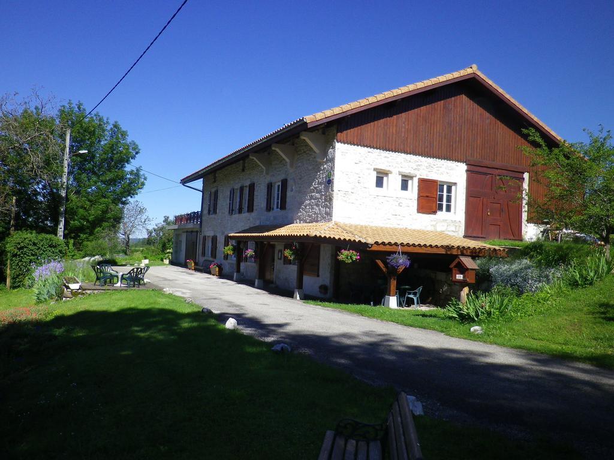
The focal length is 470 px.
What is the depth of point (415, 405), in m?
4.355
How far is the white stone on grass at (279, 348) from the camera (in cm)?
665.6
